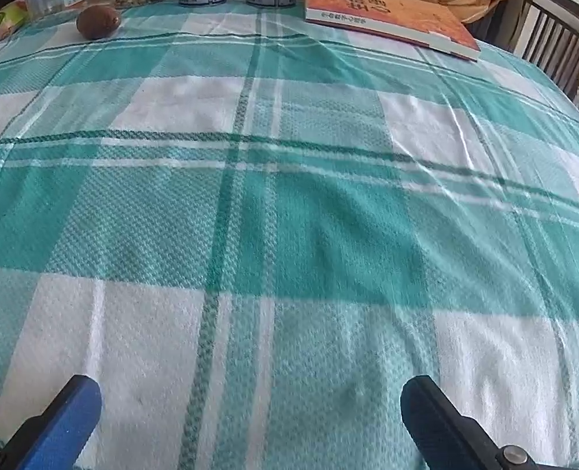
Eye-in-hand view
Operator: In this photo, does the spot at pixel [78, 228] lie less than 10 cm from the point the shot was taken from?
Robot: No
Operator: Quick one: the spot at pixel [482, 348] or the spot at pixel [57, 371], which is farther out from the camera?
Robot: The spot at pixel [482, 348]
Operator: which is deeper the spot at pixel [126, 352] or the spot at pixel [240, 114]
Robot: The spot at pixel [240, 114]
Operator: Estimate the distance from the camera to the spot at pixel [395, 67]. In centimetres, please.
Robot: 28.3 cm
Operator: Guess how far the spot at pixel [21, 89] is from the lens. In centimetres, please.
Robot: 23.0 cm
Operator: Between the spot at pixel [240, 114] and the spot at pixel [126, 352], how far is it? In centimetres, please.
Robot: 15.2 cm
